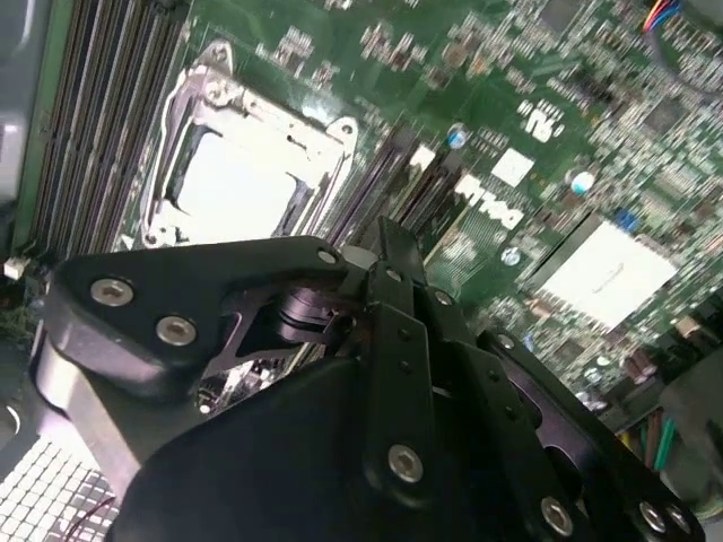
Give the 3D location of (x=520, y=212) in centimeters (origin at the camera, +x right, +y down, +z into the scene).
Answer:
(7.0, -2.4, 19.5)

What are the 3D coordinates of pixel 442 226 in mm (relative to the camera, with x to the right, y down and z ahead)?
(32, -16, 174)

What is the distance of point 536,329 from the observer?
0.740 ft

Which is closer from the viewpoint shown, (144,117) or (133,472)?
(133,472)

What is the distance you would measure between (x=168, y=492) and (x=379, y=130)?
15.5 cm

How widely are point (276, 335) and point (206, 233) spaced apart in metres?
0.111

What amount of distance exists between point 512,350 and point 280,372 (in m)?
0.149

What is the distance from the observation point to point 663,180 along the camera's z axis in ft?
0.599

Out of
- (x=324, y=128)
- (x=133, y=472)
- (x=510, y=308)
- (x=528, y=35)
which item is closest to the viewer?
(x=133, y=472)

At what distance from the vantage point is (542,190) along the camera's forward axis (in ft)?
0.619

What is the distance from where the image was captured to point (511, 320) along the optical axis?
22.4 cm

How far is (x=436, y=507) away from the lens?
2.48 inches

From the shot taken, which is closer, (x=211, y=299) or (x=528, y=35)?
(x=211, y=299)

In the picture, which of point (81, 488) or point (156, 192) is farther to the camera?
point (81, 488)

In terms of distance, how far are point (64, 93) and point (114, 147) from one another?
0.088ft

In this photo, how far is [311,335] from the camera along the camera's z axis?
11.4 centimetres

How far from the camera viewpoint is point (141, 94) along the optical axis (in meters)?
0.179

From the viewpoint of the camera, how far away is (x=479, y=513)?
2.71 inches

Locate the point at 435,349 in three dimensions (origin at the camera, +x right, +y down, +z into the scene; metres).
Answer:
(0.019, 0.021, 0.113)

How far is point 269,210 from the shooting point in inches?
7.71

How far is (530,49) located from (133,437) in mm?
172

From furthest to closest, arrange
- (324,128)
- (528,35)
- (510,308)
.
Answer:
1. (510,308)
2. (324,128)
3. (528,35)

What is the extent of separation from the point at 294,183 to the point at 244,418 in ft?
0.443
